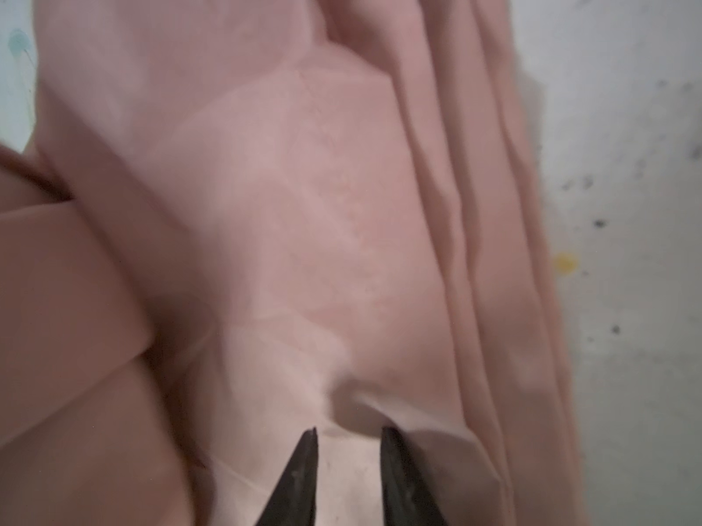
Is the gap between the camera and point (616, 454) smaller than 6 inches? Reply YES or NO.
YES
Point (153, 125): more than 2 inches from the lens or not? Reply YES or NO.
YES
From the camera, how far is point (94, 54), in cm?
Depth: 10.1 centimetres.
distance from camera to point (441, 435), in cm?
Close to 7.8 centimetres.
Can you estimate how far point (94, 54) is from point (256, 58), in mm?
Approximately 65 millimetres.
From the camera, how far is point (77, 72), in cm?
10.6 centimetres from the camera.
